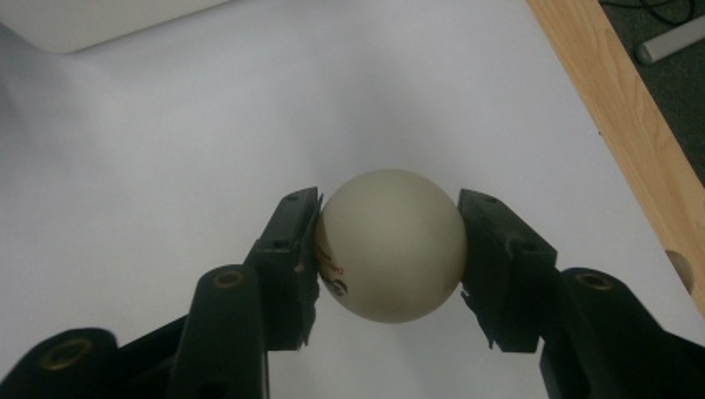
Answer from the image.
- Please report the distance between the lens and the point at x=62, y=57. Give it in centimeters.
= 24.2
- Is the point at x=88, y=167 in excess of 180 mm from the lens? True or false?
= true
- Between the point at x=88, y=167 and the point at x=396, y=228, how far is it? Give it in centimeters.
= 24.1
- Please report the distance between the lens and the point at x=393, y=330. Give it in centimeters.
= 26.1
